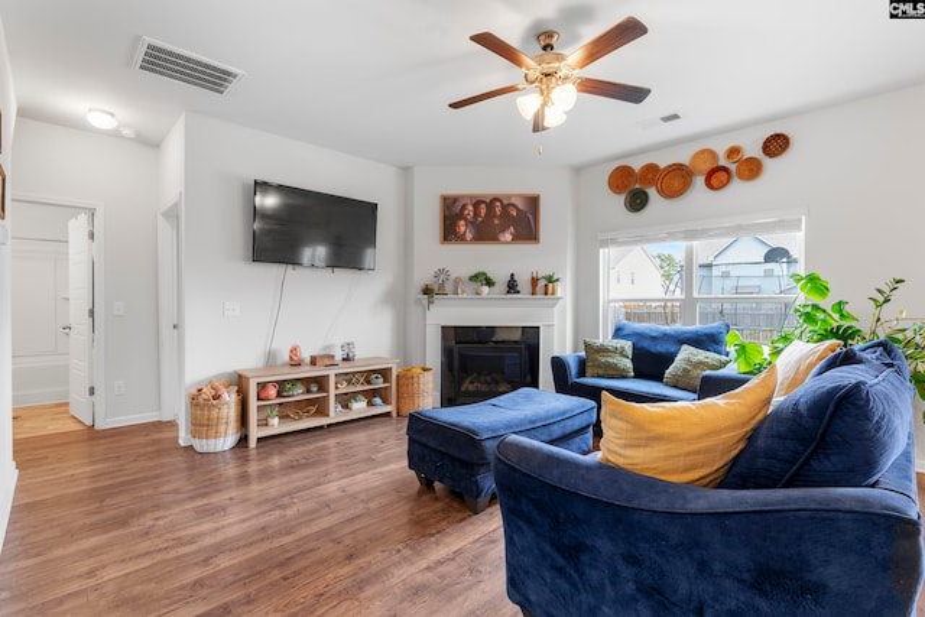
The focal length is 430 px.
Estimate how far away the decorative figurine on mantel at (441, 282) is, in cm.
449.6
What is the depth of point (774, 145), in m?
3.420
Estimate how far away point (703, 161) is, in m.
3.793
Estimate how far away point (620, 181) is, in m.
4.316
